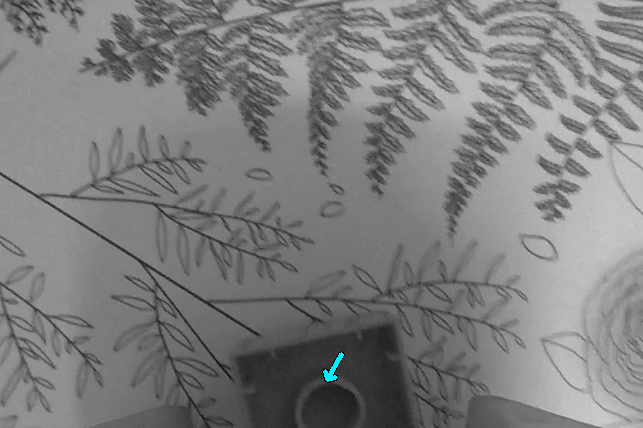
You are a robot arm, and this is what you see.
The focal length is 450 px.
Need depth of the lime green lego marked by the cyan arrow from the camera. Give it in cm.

That's 8.4 centimeters.

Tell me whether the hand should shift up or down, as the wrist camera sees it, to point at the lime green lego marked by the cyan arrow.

Shift up, then it points at the lime green lego marked by the cyan arrow.

